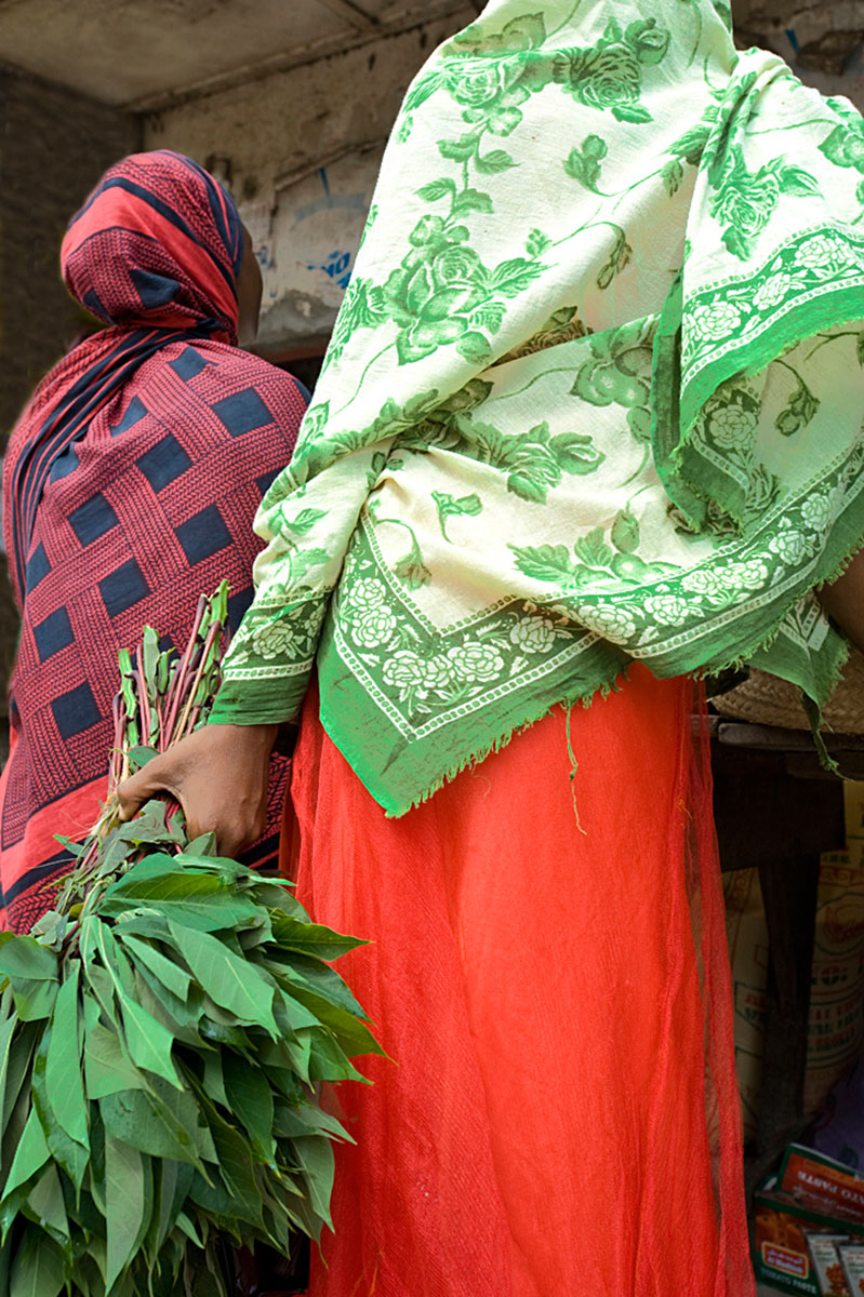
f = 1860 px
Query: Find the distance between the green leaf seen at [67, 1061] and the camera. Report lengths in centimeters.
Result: Approximately 112.2 cm.
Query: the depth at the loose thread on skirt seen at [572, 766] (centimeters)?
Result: I'd say 122.7 cm.
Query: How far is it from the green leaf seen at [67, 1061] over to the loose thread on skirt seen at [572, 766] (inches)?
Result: approx 14.6 in
